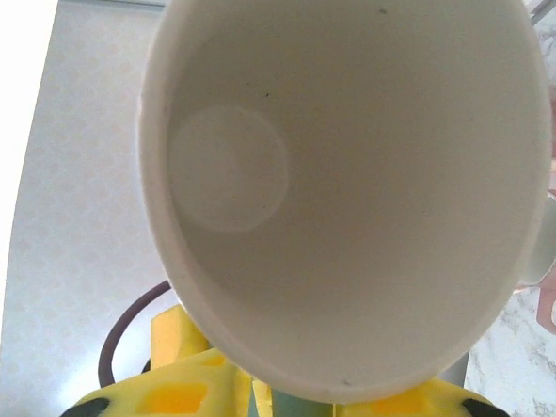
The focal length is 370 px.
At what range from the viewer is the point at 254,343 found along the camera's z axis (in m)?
0.063

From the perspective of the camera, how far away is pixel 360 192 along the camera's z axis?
119 mm

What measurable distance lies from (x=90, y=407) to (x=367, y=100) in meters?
0.101

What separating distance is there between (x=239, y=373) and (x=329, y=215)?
0.063m

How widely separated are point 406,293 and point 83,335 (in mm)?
836

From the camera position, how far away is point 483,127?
3.52 inches

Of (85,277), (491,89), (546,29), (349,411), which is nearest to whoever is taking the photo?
(349,411)

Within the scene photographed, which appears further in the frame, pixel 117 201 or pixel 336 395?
pixel 117 201

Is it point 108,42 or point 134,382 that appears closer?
point 134,382

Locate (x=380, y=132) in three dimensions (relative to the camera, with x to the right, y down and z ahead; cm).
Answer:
(3.1, -2.3, 11.3)

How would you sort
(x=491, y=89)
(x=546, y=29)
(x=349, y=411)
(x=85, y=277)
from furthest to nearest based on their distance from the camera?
(x=85, y=277), (x=546, y=29), (x=491, y=89), (x=349, y=411)

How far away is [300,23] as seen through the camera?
96 mm

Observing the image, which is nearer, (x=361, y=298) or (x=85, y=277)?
(x=361, y=298)

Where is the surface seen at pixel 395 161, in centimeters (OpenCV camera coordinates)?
(3.6, -1.4, 11.1)

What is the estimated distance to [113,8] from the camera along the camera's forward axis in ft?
2.578

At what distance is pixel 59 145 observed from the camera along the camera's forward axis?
2.562 ft

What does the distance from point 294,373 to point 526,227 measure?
2.25 inches

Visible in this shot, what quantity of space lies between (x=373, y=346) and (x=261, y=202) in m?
0.069

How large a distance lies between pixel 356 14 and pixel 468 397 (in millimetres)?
87

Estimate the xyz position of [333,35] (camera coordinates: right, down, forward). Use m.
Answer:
(0.015, -0.046, 0.099)

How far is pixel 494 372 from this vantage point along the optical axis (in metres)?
0.547

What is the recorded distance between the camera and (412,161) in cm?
10.8

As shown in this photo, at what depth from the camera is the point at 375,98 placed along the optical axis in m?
0.109
